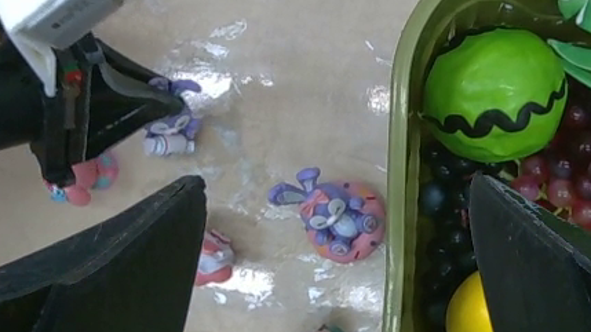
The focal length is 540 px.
How far apart are the jaw tips and the yellow fruit @ 469,325 in cm?
18.9 centimeters.
What is the fingertip distance to the purple-and-pink bunny toy @ 343,212 in cm?
25.2 centimeters.
Gripper pointing at the green fruit @ 496,88 with under 5 centimeters of offset from its axis? Yes or no?
No.
Give me the range from the camera to the green fruit @ 496,88. (in cm)
28.6 centimeters.
